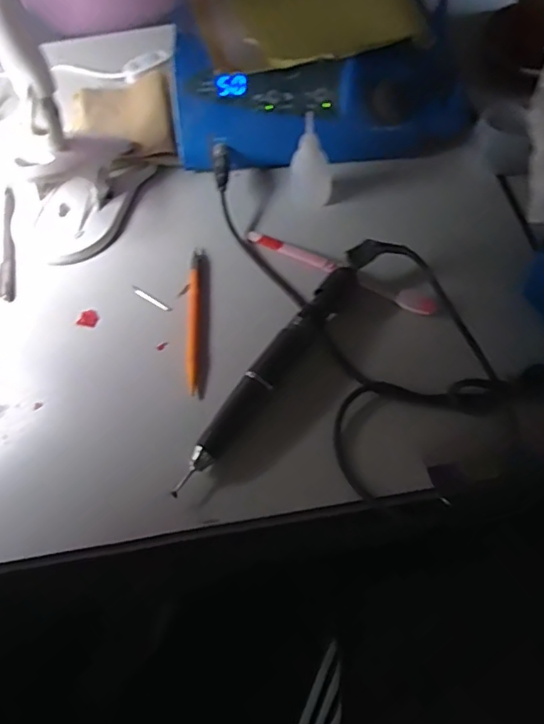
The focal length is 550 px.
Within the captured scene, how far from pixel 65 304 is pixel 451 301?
1.025 feet

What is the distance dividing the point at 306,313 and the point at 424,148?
0.709 feet

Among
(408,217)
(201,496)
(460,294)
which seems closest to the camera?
(201,496)

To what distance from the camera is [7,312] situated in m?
0.458

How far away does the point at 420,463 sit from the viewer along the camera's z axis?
374mm

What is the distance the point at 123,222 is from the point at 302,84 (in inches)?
7.78

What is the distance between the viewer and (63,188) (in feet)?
1.628

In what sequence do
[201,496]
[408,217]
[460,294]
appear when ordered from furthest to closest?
[408,217], [460,294], [201,496]

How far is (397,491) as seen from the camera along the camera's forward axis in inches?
14.53

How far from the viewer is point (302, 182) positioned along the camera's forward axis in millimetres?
481

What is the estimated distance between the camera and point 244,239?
477 millimetres

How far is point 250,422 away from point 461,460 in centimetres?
14.7

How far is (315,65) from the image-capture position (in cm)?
46.7

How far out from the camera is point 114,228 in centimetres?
48.8

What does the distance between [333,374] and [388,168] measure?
217mm

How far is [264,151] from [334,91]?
0.078 m

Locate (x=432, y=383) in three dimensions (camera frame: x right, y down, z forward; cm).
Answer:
(11.5, 1.6, 39.3)

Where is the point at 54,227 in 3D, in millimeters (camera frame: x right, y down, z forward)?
(-191, -118, 482)

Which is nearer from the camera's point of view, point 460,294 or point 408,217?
point 460,294

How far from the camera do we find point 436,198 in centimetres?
49.1

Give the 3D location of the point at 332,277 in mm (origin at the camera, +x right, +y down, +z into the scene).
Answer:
(47, -66, 430)
